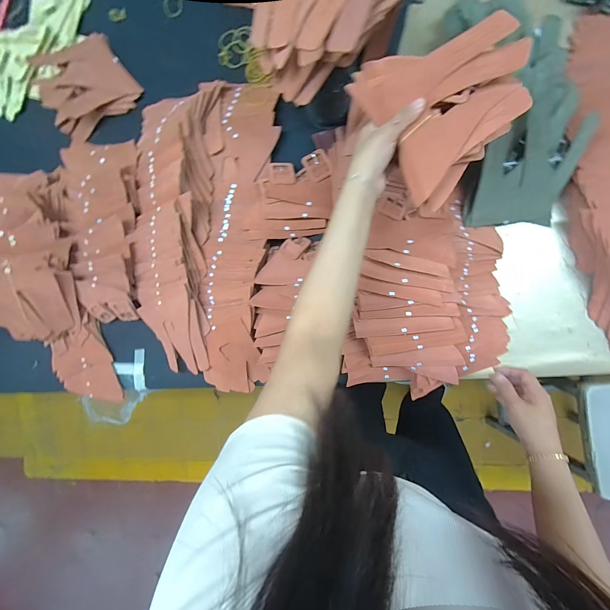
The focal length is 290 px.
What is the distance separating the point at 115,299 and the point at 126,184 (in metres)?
0.233

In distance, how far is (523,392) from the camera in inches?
17.05

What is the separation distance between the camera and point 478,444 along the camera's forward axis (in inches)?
49.13

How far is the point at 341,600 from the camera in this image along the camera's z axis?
13.7cm

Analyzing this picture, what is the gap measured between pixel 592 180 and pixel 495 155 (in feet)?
0.577

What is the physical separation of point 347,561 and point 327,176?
539 millimetres

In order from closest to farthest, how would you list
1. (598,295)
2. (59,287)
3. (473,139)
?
(473,139) → (598,295) → (59,287)

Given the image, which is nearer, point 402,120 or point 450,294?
point 402,120

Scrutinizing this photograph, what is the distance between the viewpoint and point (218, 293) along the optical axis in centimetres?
55.4

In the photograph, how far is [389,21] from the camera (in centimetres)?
39.5

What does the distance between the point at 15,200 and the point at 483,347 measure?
94.0 cm

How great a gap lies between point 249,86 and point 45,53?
44.8 cm

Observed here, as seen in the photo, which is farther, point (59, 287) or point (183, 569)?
point (59, 287)

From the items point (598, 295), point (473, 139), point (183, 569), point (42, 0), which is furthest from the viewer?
point (42, 0)

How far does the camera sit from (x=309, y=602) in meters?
0.134

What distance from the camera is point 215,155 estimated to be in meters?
0.561

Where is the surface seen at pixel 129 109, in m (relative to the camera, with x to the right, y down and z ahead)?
(-0.377, -0.418, 0.622)

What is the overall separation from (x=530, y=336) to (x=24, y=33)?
4.025ft

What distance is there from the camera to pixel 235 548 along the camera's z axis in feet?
0.474

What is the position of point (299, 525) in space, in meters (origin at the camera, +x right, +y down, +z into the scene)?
(-0.003, 0.122, 0.161)

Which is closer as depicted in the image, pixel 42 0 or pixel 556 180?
pixel 556 180

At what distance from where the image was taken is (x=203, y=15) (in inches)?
23.77

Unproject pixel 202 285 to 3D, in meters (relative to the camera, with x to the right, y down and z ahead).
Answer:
(-0.198, -0.038, 0.559)
